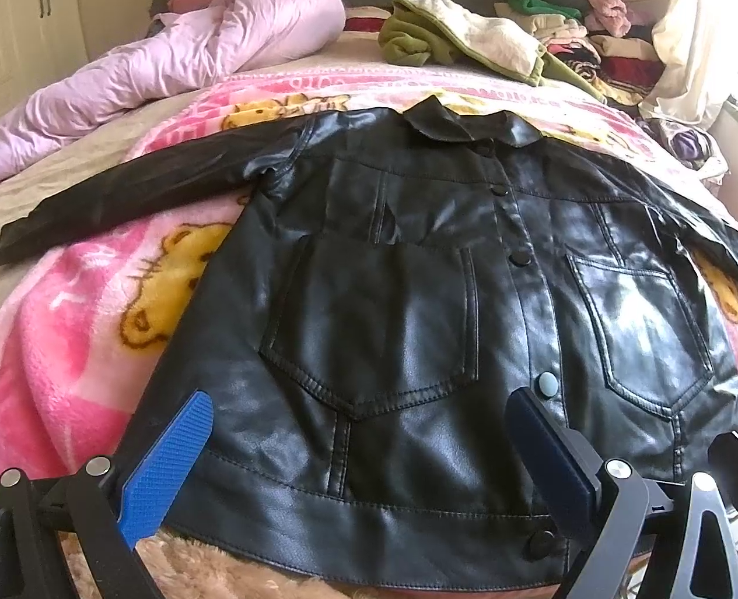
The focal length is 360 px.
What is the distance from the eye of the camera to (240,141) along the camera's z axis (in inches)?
14.54

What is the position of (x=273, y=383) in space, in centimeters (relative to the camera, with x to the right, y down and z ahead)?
(-5.3, 4.7, 19.3)

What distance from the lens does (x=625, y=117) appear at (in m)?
0.692

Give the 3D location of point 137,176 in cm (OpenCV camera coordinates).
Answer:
(-25.9, -13.9, 32.7)

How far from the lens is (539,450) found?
86 mm

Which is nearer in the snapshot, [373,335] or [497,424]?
[497,424]

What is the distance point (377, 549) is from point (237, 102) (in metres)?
0.657

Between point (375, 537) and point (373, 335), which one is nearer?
point (375, 537)

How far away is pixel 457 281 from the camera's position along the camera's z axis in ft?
0.814

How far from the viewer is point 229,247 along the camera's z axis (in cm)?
25.2

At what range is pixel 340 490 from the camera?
0.524 feet

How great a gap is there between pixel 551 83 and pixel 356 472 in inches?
46.56

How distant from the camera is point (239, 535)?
0.125m

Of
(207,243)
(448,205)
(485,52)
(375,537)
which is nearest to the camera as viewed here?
(375,537)

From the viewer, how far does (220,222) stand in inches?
12.06

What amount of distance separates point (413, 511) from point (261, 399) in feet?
0.324
